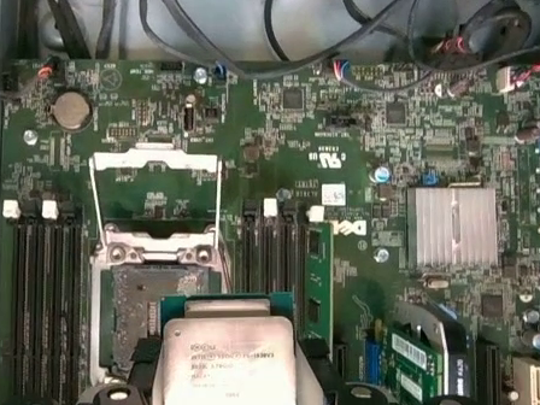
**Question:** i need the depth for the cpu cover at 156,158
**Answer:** 25.3 centimeters

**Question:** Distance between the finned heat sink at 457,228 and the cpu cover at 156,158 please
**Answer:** 16.5 centimeters

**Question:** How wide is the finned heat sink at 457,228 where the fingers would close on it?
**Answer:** 4.7 centimeters

